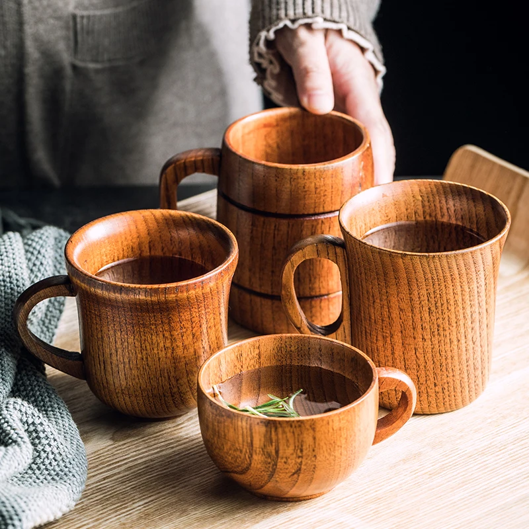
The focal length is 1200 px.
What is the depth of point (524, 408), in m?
0.642
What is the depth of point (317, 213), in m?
0.674
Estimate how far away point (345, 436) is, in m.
0.547
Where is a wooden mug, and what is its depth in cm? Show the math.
Pixel: (414, 285)
Endpoints: (391, 184), (446, 410)
Size in pixels = √((446 - 391)² + (410 - 184)²) = 233 px
Physical size ≈ 12.1 cm
Distance from the camera = focal length × physical size / size in pixels = 1200 × 12.1 / 233 = 62.3 cm
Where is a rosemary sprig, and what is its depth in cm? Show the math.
Pixel: (266, 406)
Endpoints: (213, 395), (299, 414)
Size in pixels = √((299 - 213)² + (414 - 395)²) = 88 px
Physical size ≈ 4.3 cm
Distance from the camera = focal length × physical size / size in pixels = 1200 × 4.3 / 88 = 58.6 cm
